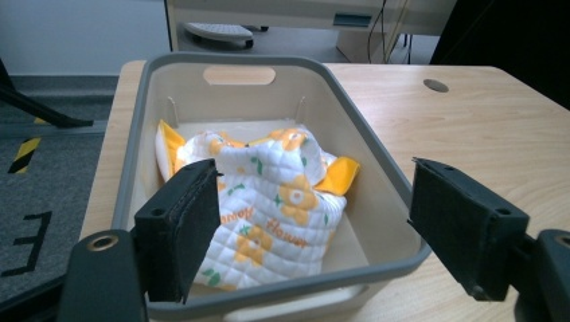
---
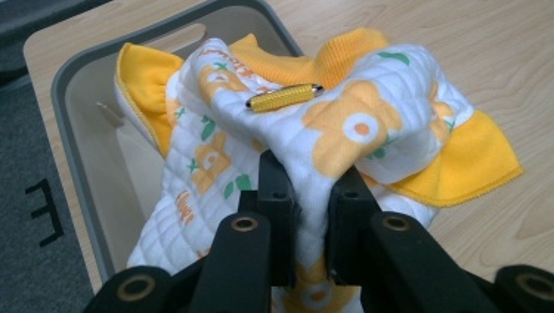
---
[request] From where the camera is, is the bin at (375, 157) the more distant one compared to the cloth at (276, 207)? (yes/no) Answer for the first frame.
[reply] Yes.
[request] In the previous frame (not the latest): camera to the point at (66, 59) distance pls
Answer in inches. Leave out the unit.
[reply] 50.0
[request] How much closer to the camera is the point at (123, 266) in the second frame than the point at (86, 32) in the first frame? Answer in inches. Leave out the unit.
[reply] 39.5
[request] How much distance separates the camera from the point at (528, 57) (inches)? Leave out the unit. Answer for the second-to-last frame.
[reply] 37.6
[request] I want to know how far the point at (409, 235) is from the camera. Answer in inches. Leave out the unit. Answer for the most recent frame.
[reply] 2.7
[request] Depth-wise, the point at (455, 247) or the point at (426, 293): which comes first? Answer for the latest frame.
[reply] point at (426, 293)
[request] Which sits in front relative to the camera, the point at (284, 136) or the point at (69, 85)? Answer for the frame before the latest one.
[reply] point at (284, 136)
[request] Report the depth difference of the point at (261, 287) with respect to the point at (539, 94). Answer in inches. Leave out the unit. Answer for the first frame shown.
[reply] -18.1
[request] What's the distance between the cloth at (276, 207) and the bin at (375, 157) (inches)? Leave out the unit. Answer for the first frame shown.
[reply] 4.0
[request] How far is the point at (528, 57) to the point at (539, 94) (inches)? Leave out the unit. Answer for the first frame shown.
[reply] 19.4
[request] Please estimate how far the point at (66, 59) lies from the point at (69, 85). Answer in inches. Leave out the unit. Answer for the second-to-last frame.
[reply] 4.4
